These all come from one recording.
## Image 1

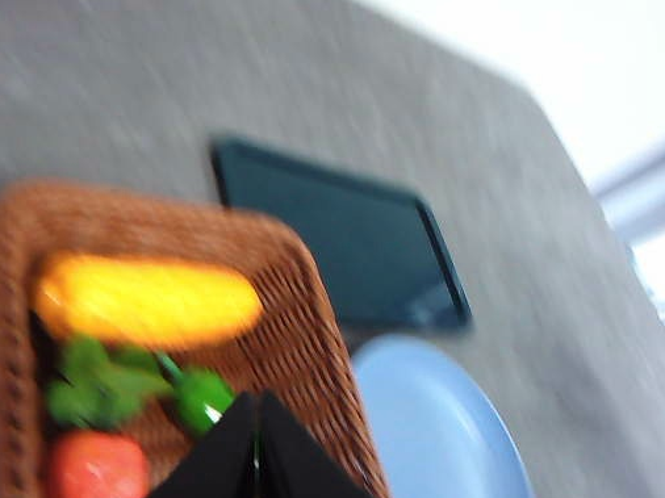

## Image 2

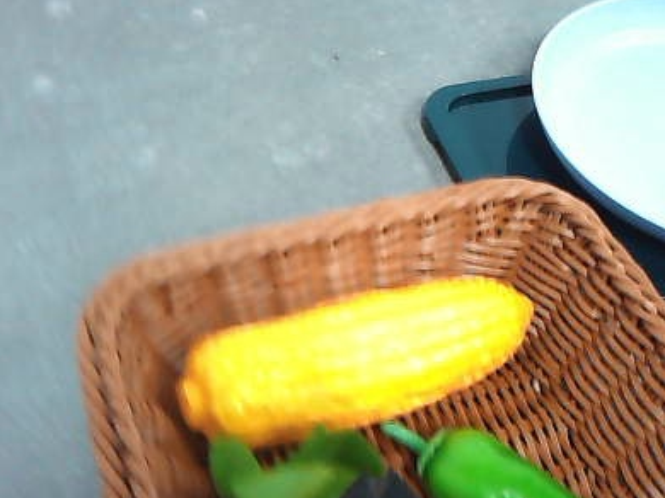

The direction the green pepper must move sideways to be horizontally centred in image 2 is left.
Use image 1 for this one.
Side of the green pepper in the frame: left.
